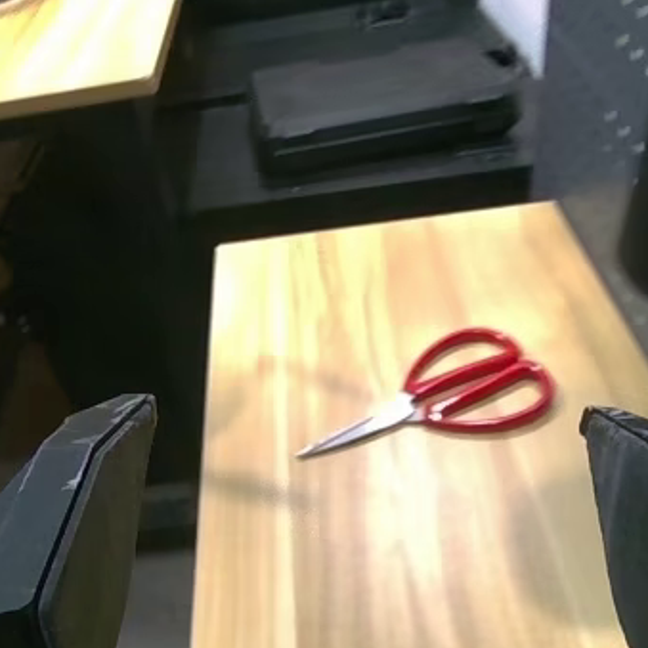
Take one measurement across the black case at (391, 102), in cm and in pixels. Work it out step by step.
Actual size ≈ 33.1 cm
Opposite edges: (253, 125), (517, 82)
Apparent size = √((517 − 253)² + (125 − 82)²) = 267 px
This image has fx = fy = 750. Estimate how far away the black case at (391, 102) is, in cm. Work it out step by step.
Distance = focal length × actual size ÷ apparent size = 750 × 33.1 ÷ 267 = 93.0 cm
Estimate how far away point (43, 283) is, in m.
0.938
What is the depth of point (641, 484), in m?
0.105
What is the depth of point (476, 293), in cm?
55.1
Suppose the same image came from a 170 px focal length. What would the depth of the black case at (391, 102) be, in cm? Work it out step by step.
Distance = focal length × actual size ÷ apparent size = 170 × 33.1 ÷ 267 = 21.1 cm
